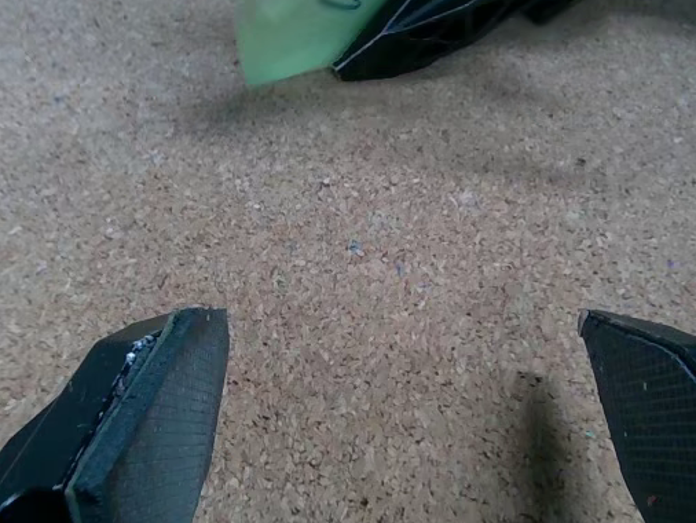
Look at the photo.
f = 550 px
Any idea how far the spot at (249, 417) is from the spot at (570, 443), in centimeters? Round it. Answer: around 6 cm
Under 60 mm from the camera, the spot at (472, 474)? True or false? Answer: false
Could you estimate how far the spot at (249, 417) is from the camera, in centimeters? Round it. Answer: around 11 cm
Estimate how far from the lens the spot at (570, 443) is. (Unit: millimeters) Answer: around 105 mm
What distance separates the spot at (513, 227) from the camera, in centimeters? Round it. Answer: around 14 cm
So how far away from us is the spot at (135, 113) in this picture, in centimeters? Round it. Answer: around 16 cm
